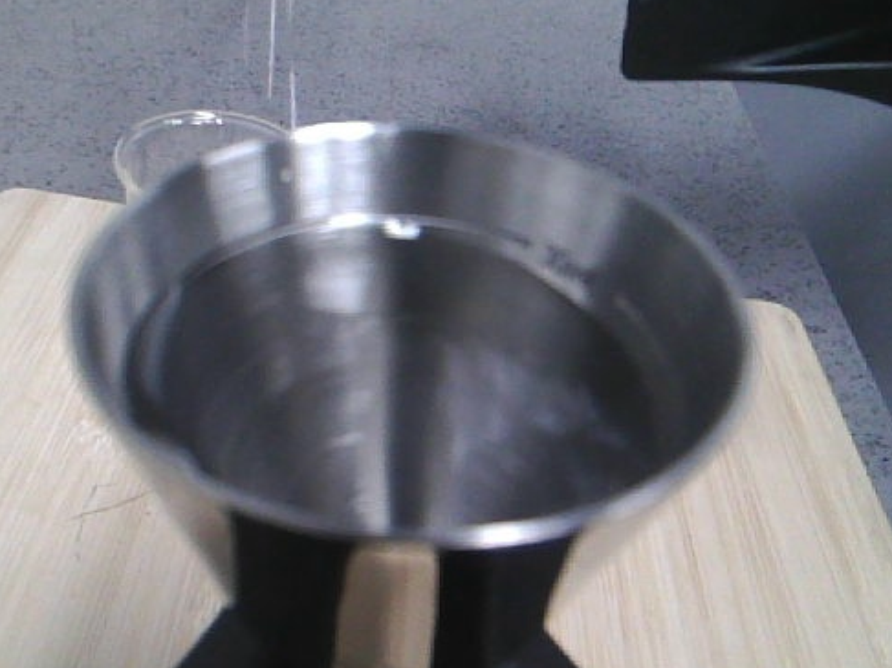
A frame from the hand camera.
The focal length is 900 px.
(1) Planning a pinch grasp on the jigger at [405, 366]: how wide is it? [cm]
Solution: Side to side, the width of the jigger at [405, 366] is about 5.0 centimetres.
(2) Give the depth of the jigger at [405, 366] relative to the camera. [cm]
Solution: The jigger at [405, 366] lies at roughly 10.1 centimetres from the camera.
